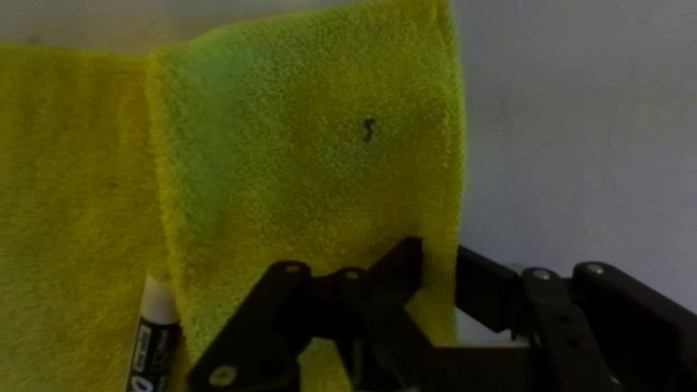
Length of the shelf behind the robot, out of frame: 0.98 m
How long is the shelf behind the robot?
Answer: The shelf behind the robot is 0.98 m long.
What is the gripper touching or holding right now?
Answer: The gripper's jaws are at the right edge of the yellow towel, and appear to be gripping it.
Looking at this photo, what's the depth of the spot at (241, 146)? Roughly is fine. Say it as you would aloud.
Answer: one hundred fifty-one millimetres
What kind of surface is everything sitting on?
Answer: Plain pale grey or white surface
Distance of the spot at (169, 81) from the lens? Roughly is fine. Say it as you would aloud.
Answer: one hundred thirty-nine millimetres
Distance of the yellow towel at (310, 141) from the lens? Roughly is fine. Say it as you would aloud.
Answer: one hundred fifty-two millimetres
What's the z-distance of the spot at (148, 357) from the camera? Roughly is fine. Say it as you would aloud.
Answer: one hundred seventy-five millimetres
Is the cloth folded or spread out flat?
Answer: Partly folded over
